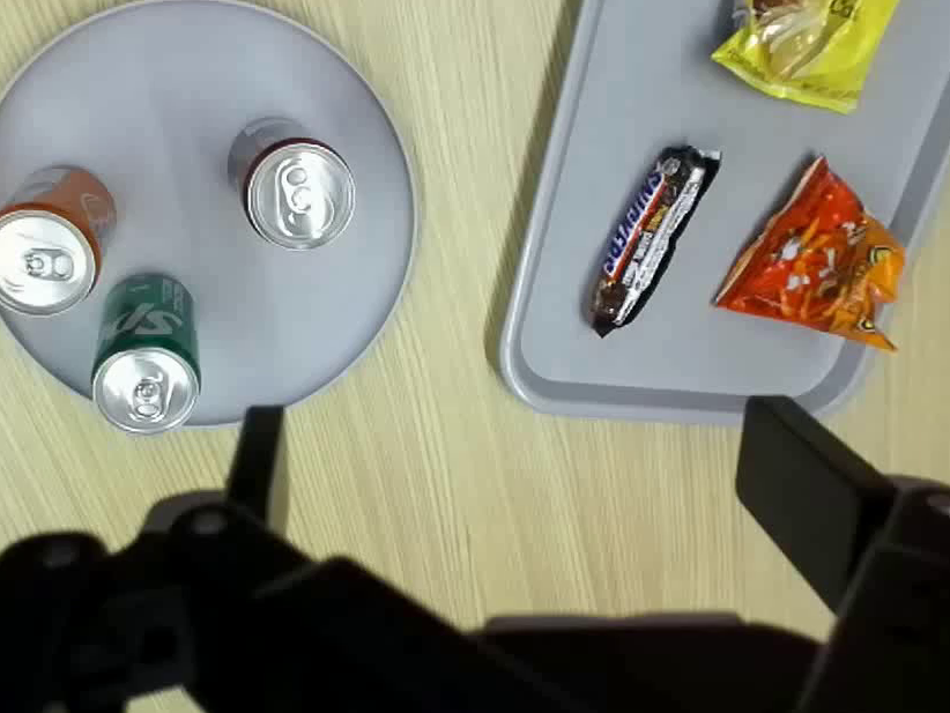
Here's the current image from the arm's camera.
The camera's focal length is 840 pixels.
checking depth order, the green can or the grey tray nearer the camera? Use a full sentence.
From the camera's viewpoint, the closer of the green can and the grey tray is the green can.
Who is nearer to the camera, the round grey plate or the orange-red snack bag? Use a full sentence.
Of the round grey plate and the orange-red snack bag, the shallower in depth is the round grey plate.
Check whether the width of the green can is under 0.024 meters. True or false?
false
